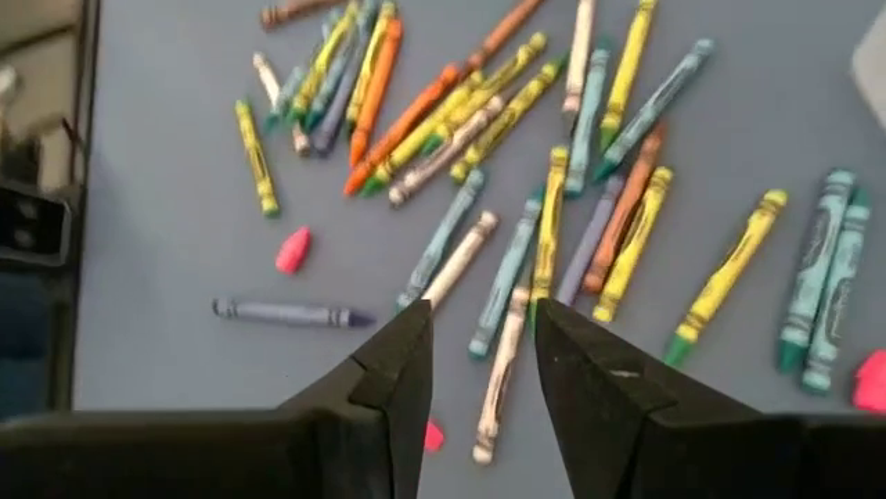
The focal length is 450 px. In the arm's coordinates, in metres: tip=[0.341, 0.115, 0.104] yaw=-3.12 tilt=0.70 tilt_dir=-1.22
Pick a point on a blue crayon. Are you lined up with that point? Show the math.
Blue crayon: pixel (579, 157)
Where the gripper would land if lowered vertically: (527, 353)
Error right in the image ≈ 0.030 m
Error up in the image ≈ 0.091 m
Image right, in the arm's axes = (cos(yaw), sin(yaw)) = (cos(-3.12), sin(-3.12)) = (-1.000, -0.022)
Image up, in the arm's axes = (-sin(yaw), cos(yaw)) = (0.022, -1.000)
Move = error right × image right + error up × image up = 0.030 × (-1.000, -0.022) + 0.091 × (0.022, -1.000) = (-0.028, -0.092) m
Goal = tip + move = (0.341, 0.115) + (-0.028, -0.092) = (0.313, 0.023) m
Distance to move = √((-0.028)² + (-0.092)²) = 0.096 m
Lined up (within 0.02 m)? 0.096 ≥ 0.02, so no
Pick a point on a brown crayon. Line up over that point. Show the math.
Brown crayon: pixel (634, 185)
Where the gripper would land if lowered vertically: (527, 353)
Error right in the image ≈ 0.054 m
Error up in the image ≈ 0.075 m
Image right, in the arm's axes = (cos(yaw), sin(yaw)) = (cos(-3.12), sin(-3.12)) = (-1.000, -0.022)
Image up, in the arm's axes = (-sin(yaw), cos(yaw)) = (0.022, -1.000)
Move = error right × image right + error up × image up = 0.054 × (-1.000, -0.022) + 0.075 × (0.022, -1.000) = (-0.052, -0.076) m
Goal = tip + move = (0.341, 0.115) + (-0.052, -0.076) = (0.289, 0.039) m
Distance to move = √((-0.052)² + (-0.076)²) = 0.092 m
Lined up before the move (within 0.02 m)? 0.092 ≥ 0.02, so no
